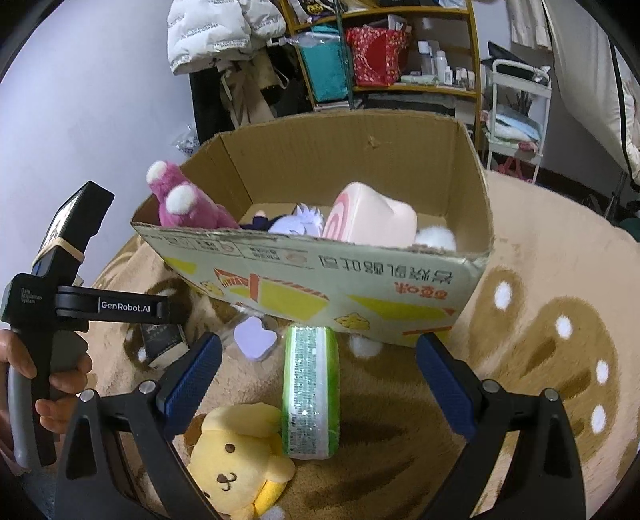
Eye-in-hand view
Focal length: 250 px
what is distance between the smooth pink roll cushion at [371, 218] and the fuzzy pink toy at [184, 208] 5 inches.
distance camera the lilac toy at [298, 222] 8 inches.
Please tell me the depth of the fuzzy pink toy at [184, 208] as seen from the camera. 5 inches.
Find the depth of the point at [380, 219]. 6 inches.
